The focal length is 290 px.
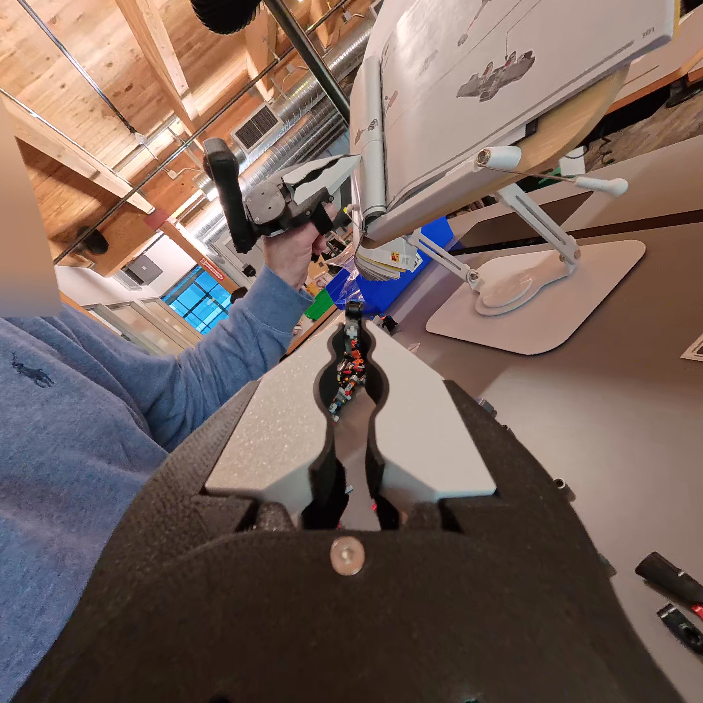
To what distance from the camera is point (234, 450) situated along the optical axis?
2.80 inches

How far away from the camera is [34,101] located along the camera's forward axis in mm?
2432

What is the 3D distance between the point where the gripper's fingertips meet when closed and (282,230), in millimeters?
276

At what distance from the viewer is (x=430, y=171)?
0.28 meters

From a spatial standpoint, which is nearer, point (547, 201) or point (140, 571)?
point (140, 571)

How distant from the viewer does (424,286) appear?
1.998ft

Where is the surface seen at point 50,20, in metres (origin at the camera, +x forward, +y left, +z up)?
(2.092, 2.134, 2.347)

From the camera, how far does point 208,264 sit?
4.90 meters

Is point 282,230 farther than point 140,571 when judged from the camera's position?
Yes

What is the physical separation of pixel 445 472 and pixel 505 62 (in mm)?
297

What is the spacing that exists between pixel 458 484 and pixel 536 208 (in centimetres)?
31.8

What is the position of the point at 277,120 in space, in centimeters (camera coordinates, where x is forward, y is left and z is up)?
(411.6, 103.0, 322.2)

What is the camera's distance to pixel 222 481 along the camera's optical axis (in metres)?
0.07

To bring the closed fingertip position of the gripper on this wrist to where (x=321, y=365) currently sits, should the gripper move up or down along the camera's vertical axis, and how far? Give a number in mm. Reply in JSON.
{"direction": "down", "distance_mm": 20}

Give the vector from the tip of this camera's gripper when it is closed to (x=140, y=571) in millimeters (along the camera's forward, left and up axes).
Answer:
(-102, 37, -52)

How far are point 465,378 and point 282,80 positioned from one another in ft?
19.67

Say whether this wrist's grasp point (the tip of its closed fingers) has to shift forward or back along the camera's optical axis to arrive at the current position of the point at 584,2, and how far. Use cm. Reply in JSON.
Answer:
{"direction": "forward", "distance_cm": 2.2}

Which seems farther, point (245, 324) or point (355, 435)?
point (245, 324)

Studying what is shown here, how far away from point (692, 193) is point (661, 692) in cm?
45.2

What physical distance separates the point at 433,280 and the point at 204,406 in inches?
18.56

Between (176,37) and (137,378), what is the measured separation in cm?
433.1

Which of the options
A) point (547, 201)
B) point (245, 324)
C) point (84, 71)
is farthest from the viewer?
point (84, 71)

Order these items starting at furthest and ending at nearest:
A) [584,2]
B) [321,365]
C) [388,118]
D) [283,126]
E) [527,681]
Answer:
1. [283,126]
2. [388,118]
3. [584,2]
4. [321,365]
5. [527,681]

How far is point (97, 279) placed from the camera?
4384 mm

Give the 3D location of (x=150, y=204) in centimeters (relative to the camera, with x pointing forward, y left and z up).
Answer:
(451.6, 307.5, 225.1)

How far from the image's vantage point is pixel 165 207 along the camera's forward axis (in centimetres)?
457.9

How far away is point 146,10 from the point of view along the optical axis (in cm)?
209.3
